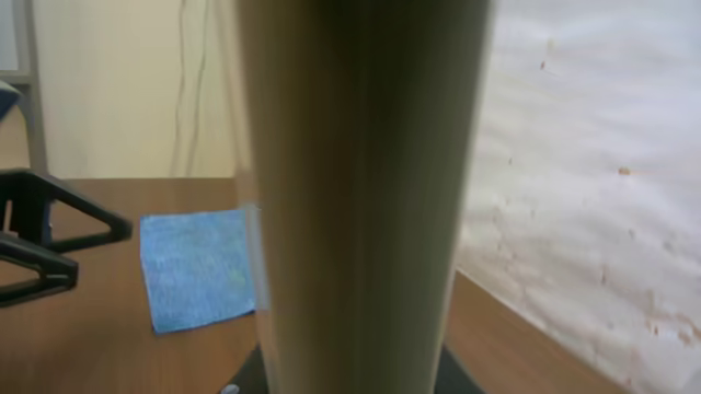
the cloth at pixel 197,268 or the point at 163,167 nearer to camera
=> The cloth at pixel 197,268.
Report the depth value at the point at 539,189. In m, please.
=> Approx. 0.531 metres.
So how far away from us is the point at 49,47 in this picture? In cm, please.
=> Approx. 119.3 centimetres.
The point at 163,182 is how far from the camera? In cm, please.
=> Approx. 79.8 centimetres.
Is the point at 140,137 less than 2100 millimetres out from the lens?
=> Yep.
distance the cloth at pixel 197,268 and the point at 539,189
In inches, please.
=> Approx. 20.2 inches.
